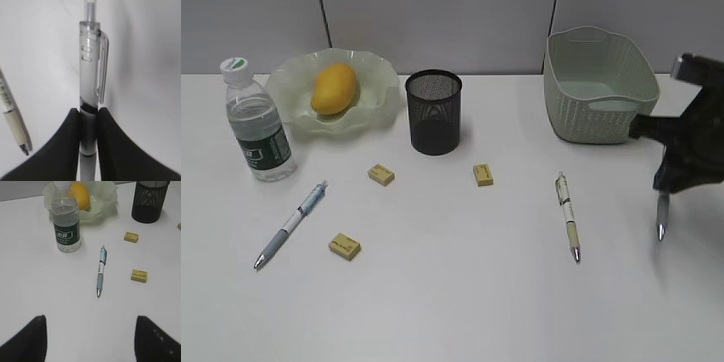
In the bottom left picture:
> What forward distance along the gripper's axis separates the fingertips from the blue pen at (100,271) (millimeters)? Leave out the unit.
325
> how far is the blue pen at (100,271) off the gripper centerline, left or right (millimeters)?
right 28
